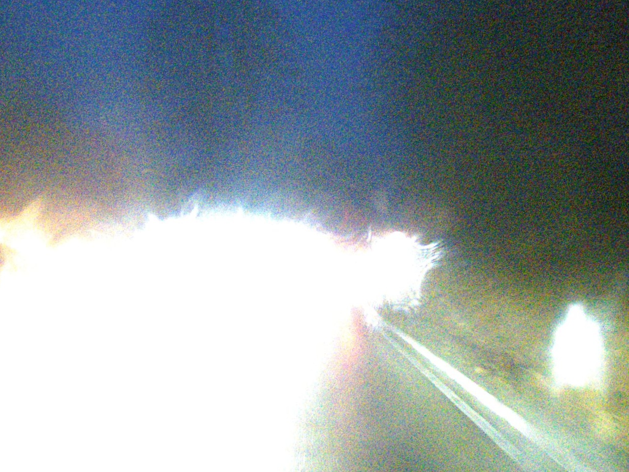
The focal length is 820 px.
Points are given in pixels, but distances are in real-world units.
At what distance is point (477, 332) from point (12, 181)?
83.6 ft

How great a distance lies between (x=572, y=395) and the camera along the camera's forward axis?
8.10 m

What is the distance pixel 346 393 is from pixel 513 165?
22032mm

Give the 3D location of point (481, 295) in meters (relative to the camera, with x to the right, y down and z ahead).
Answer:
(4.21, 1.44, 20.55)

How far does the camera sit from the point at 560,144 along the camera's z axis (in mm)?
22672

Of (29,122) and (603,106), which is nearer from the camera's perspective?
(603,106)

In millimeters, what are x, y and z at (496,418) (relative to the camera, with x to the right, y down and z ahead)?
(1853, 1769, 8282)

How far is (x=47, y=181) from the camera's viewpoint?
36017 mm

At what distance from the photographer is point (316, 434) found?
24.3 feet

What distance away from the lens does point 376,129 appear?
108ft

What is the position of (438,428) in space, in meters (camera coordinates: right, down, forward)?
(1.17, 1.73, 7.69)

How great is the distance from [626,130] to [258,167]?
61.9m

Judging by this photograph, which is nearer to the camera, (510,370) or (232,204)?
(510,370)

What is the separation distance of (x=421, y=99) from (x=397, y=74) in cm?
476

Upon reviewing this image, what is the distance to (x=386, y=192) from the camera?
109 feet

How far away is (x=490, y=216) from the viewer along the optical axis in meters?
29.9

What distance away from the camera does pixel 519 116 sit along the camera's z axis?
23.0 metres

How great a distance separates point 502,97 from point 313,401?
1697 cm

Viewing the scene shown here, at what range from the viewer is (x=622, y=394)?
8442 mm

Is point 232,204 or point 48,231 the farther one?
point 232,204

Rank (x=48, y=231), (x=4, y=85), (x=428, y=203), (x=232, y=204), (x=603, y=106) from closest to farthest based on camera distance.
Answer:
(x=48, y=231)
(x=603, y=106)
(x=428, y=203)
(x=4, y=85)
(x=232, y=204)

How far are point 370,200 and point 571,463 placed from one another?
2681 centimetres

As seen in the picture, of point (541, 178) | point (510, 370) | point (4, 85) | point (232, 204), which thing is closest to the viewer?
point (510, 370)
